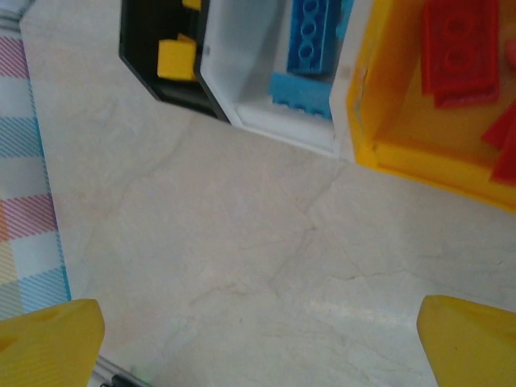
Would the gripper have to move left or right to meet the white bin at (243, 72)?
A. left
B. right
A

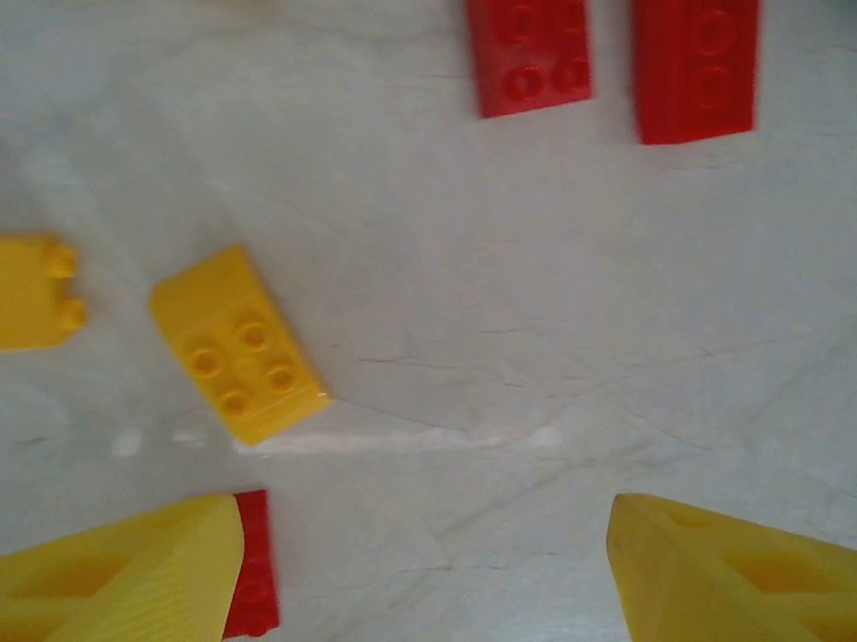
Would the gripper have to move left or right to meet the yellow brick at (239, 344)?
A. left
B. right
A

